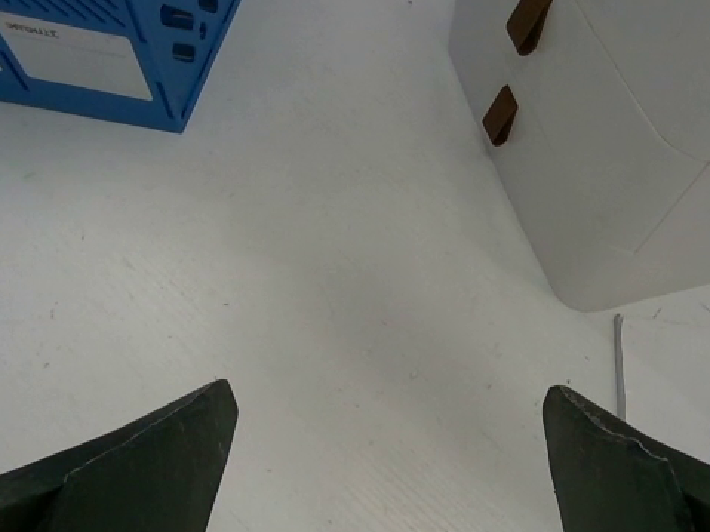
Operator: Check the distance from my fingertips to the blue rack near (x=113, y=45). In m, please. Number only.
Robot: 0.334
